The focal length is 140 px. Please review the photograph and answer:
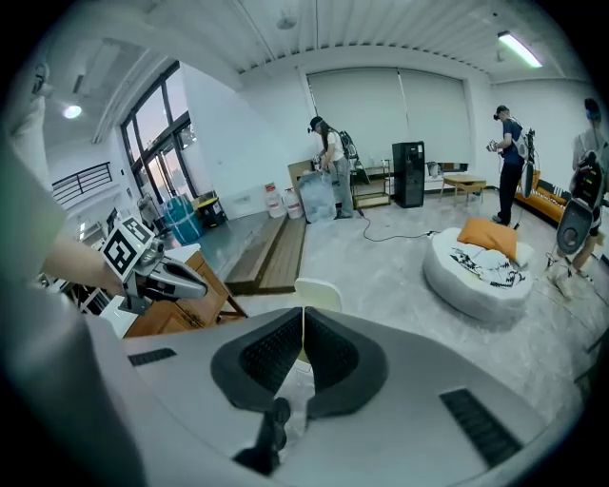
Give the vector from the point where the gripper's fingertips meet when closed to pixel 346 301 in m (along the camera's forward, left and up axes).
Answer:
(0.950, -0.341, -0.423)

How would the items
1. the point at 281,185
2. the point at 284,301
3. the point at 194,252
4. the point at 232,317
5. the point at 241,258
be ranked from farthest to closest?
the point at 281,185 → the point at 241,258 → the point at 284,301 → the point at 232,317 → the point at 194,252

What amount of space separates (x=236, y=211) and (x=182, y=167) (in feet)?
7.324

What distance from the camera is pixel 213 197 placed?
123.22 inches

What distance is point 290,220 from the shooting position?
100.02 inches

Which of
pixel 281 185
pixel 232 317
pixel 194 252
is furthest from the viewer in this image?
pixel 281 185

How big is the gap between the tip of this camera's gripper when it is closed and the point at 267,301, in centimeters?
128.1

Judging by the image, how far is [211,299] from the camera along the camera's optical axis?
711 mm

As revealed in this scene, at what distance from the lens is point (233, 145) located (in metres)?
2.348

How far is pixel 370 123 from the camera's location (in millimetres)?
2092

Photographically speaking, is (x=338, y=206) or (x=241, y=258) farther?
(x=338, y=206)

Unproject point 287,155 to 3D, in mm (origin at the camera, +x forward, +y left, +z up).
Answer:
(2420, 301, 1582)

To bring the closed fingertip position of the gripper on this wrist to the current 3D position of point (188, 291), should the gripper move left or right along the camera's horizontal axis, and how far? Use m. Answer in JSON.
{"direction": "left", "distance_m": 0.192}

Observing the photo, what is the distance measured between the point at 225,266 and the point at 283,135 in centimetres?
237.8

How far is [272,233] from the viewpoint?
1.982m

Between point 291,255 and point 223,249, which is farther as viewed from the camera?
point 223,249

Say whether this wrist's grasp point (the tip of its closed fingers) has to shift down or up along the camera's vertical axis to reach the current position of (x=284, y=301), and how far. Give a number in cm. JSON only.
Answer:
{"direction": "down", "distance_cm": 48.1}

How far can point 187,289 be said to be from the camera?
202 millimetres

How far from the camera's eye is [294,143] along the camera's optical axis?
7.559 feet

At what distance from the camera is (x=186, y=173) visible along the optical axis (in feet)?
9.940

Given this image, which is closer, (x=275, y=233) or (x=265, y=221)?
(x=275, y=233)

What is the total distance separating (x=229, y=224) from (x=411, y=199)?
135.11 inches

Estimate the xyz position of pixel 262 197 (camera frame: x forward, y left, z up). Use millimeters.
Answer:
(2750, 838, 878)

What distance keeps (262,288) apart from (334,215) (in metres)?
1.650

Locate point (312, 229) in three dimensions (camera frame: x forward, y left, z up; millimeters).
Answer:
(2265, -133, 183)

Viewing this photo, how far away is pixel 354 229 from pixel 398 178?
1.346 meters

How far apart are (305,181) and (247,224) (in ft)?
4.057
